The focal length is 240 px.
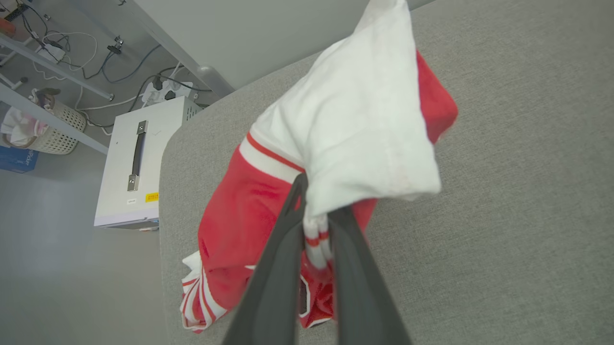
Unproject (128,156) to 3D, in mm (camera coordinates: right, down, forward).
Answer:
(-478, -20, 619)

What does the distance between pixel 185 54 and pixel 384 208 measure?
1.710ft

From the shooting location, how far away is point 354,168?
7.8 centimetres

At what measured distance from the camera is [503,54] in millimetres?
237

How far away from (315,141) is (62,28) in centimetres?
222.5

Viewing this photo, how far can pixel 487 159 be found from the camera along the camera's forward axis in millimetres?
209

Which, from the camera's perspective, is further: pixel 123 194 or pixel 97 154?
pixel 97 154

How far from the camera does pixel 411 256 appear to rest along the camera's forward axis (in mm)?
204

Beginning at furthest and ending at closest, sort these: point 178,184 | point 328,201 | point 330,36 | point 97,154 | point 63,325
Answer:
point 97,154 → point 63,325 → point 330,36 → point 178,184 → point 328,201

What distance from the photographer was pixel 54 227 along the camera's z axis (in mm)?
899

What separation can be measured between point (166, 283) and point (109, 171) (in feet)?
1.69

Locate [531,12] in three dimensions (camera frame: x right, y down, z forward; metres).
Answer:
(0.253, -0.171, 0.246)

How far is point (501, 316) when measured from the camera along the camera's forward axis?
0.577ft

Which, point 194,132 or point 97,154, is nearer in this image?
point 194,132

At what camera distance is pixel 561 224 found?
0.18 m

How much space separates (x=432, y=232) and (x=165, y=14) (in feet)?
1.77

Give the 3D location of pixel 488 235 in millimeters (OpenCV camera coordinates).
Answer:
(154, 60, 193)

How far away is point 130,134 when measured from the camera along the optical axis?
646 millimetres

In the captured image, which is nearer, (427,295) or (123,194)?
(427,295)

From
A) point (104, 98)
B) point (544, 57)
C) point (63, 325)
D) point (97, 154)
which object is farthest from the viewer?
point (104, 98)

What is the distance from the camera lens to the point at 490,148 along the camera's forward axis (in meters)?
0.21

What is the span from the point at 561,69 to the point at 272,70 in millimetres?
527

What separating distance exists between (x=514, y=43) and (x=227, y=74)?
0.54 metres
